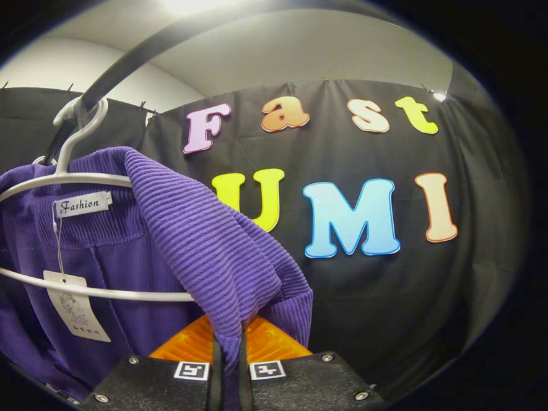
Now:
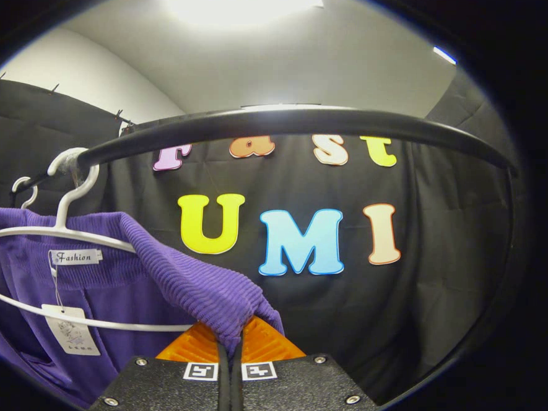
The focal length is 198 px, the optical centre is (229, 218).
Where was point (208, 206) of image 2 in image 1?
[245, 184]
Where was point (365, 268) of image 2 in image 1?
[422, 246]
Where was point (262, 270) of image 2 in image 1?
[308, 252]
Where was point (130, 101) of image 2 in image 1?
[153, 95]
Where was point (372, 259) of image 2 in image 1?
[429, 236]
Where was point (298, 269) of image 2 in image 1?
[349, 249]
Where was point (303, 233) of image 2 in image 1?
[352, 207]
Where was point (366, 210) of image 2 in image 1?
[418, 179]
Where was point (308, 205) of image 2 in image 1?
[355, 175]
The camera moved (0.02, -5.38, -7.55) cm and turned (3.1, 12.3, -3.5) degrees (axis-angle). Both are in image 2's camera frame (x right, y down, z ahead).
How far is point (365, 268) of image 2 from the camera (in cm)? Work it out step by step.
Same point in image 1: (422, 246)
Lens distortion: too large to triangulate
Depth ≈ 68.0 cm
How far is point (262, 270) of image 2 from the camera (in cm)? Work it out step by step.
Same point in image 1: (308, 252)
Lens distortion: too large to triangulate
Depth ≈ 78.6 cm
